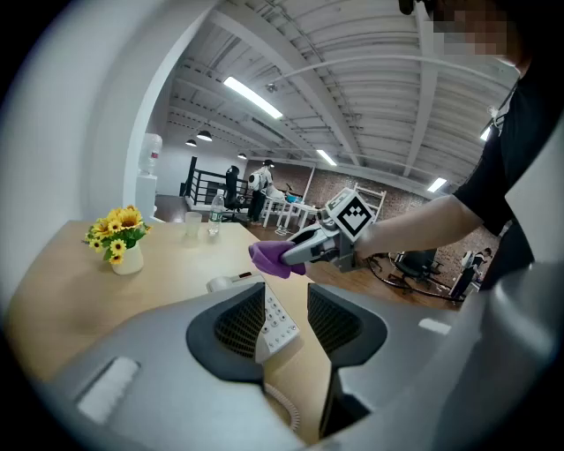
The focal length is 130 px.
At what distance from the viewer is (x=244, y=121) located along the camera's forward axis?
11.846 feet

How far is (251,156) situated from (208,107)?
3.074 metres

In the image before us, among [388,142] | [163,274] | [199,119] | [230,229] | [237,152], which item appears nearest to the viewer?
[163,274]

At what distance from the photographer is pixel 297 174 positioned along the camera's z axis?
5.608 meters

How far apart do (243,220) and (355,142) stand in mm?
3676

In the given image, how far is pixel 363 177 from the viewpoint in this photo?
4303mm

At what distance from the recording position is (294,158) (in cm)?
570.5

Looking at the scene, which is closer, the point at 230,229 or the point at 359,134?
the point at 230,229

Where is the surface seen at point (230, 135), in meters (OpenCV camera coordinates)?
(-2.200, -3.846, 4.846)

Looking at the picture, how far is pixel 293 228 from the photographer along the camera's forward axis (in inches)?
162.62

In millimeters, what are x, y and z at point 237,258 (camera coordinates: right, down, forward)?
(-188, 140, 547)

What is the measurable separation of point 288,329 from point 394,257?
5.083 metres

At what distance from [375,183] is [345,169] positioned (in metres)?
1.250

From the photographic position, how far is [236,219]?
9.907ft

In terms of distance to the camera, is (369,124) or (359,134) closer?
(369,124)

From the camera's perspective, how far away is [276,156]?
229.89 inches

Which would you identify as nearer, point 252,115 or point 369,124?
point 369,124

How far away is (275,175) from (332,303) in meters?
6.534

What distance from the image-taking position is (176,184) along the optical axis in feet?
14.441

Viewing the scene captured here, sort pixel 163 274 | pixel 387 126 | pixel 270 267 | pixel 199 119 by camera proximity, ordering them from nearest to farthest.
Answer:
pixel 270 267 → pixel 163 274 → pixel 387 126 → pixel 199 119

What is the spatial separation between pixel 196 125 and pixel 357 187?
6.518 m

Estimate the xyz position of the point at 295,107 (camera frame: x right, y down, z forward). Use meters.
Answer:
(0.298, -2.726, 2.448)

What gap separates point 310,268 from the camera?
2.247 m
